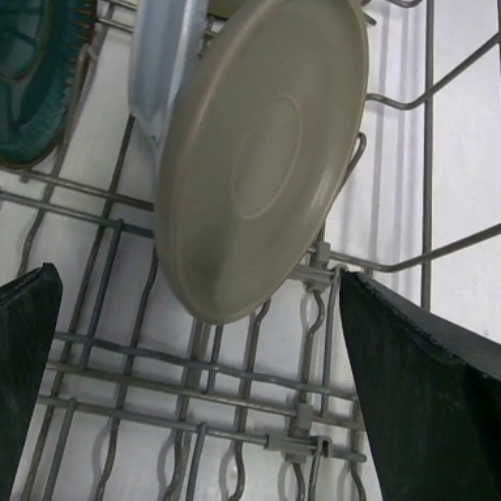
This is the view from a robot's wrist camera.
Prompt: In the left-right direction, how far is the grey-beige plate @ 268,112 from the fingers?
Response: Roughly 2.4 cm to the right.

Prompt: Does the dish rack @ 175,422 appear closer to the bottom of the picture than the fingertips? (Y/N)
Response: Y.

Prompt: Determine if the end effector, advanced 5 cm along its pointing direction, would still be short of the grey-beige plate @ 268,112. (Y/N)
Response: Y

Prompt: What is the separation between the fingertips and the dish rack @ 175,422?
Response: I estimate 11.0 cm.

